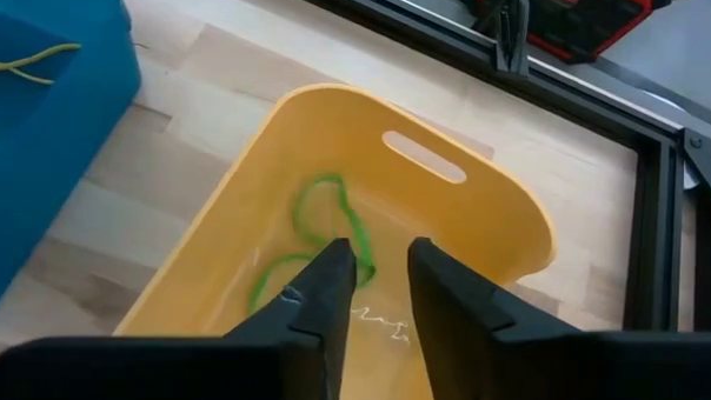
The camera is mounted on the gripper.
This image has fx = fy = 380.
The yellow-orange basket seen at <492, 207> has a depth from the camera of 19 centimeters.
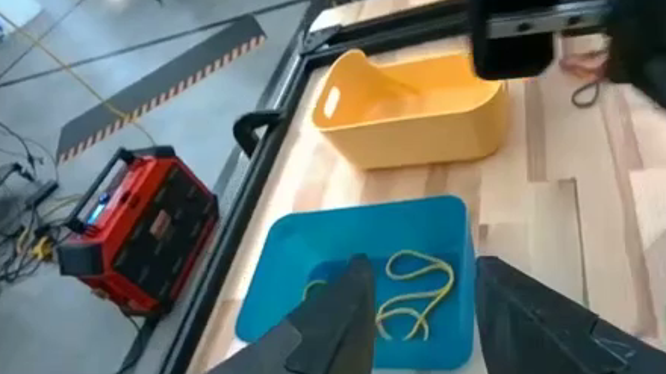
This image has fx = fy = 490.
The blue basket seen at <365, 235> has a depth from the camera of 45 centimeters.
